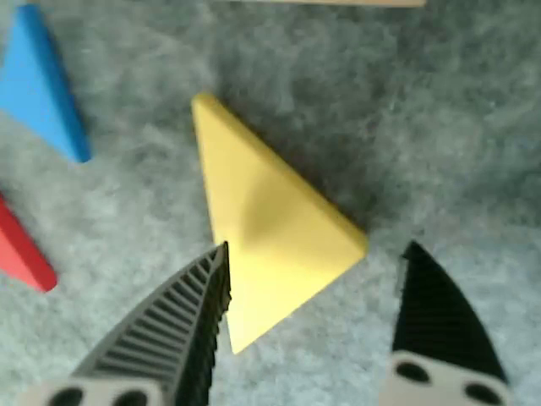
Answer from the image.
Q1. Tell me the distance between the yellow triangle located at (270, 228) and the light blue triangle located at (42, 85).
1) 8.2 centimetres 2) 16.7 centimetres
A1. 1

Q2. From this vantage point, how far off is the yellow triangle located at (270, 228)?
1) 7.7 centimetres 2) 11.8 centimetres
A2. 2

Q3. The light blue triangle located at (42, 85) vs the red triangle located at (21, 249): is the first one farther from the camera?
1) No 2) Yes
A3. 1

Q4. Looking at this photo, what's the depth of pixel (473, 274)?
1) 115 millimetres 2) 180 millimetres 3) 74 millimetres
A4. 1

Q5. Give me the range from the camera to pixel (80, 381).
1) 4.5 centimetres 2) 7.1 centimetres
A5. 2

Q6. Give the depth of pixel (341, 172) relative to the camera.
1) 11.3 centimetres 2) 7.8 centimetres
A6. 1

